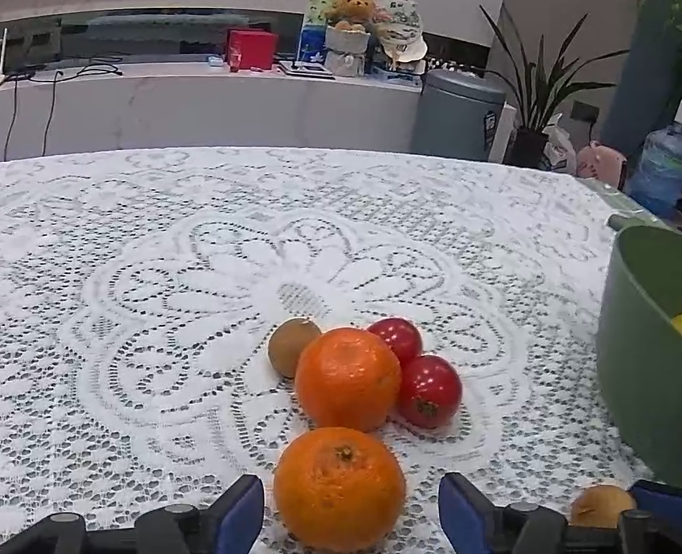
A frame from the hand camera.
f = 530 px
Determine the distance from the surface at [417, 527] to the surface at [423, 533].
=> 3mm
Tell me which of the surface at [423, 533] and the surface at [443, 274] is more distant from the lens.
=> the surface at [443, 274]
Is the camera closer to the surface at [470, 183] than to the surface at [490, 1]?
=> yes
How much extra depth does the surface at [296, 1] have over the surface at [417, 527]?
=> 1415mm
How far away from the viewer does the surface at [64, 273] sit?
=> 287mm
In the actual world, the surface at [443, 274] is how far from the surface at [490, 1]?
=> 1849mm
